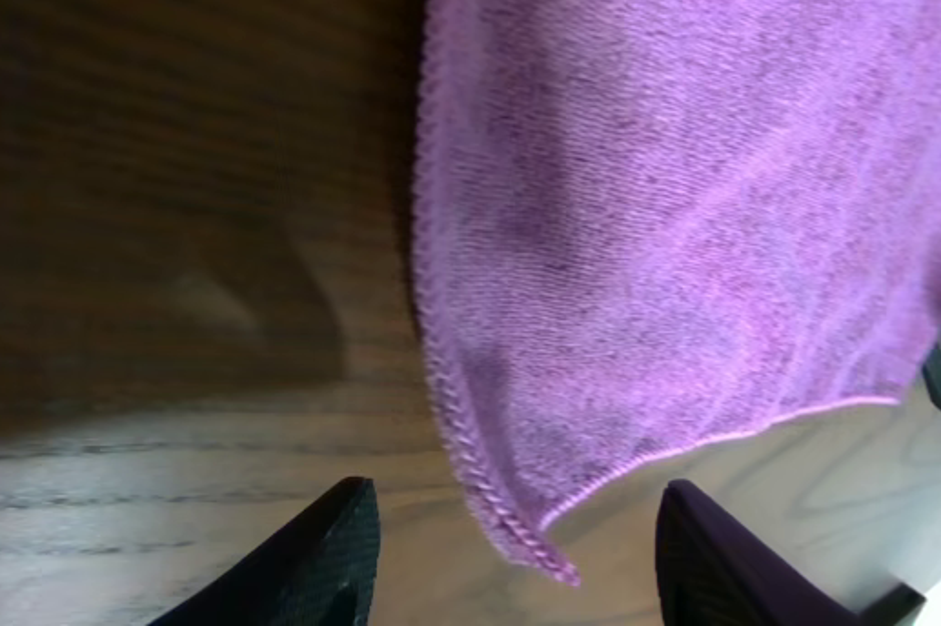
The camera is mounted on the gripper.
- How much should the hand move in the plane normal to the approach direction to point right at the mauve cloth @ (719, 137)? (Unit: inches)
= 2.0 right, 1.8 up
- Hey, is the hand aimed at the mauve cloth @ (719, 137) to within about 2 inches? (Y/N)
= N
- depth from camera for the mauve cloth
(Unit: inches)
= 5.6
